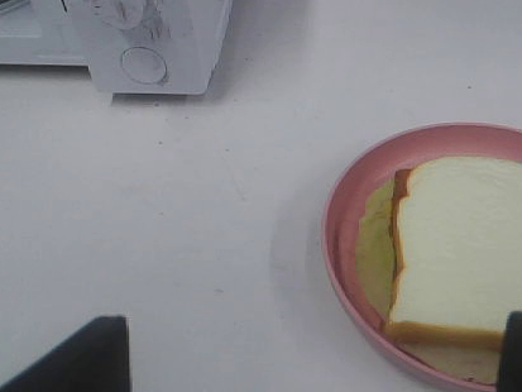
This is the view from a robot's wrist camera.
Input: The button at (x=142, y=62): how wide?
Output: The button at (x=142, y=62): about 3.5 centimetres.
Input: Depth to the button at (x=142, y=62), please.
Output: It's 50.1 centimetres away.
